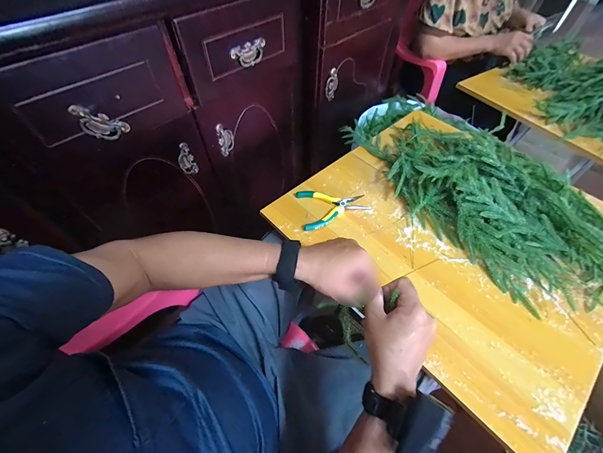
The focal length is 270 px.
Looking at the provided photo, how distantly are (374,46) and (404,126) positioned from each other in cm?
27.7

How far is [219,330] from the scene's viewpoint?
500 millimetres

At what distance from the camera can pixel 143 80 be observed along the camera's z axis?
1.580 ft

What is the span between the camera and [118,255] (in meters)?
0.329

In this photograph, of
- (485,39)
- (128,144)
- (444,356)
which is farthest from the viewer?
(485,39)

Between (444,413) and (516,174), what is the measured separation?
0.506 m

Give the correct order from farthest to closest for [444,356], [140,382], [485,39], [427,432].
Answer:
1. [485,39]
2. [444,356]
3. [140,382]
4. [427,432]

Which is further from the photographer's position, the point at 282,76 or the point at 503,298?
the point at 282,76

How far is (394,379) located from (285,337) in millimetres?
359

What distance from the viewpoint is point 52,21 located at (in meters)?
0.365

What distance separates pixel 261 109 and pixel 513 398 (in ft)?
2.507

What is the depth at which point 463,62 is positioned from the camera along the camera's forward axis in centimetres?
109.4

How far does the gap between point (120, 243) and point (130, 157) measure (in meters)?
0.290

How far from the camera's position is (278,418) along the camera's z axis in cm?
42.8

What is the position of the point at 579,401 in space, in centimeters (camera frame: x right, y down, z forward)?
(40.1, 25.3, 39.6)

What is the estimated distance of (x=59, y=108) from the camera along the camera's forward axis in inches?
17.34

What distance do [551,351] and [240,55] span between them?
0.776 m

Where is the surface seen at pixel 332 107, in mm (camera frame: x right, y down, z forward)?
(94, -364, 844)

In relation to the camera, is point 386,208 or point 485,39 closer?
point 386,208

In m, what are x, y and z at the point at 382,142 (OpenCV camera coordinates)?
(0.213, -0.221, 0.721)

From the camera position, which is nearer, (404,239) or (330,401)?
(330,401)

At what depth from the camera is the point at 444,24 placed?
36.72 inches

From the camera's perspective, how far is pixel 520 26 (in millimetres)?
947
